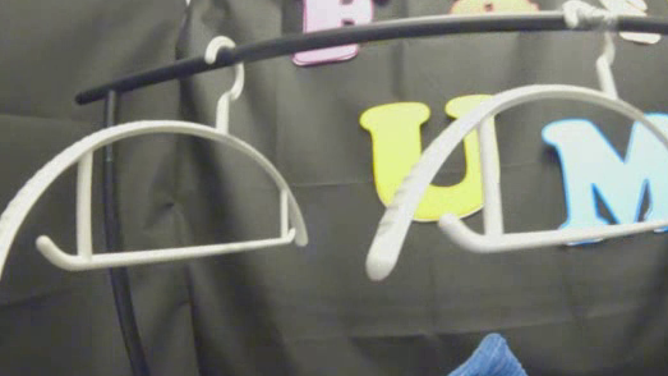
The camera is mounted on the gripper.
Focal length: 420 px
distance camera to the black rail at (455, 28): 27.3 cm.
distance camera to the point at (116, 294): 38.2 cm.
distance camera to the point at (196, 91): 107.0 cm.
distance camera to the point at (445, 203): 84.7 cm.
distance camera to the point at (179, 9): 115.2 cm.
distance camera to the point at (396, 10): 101.2 cm.
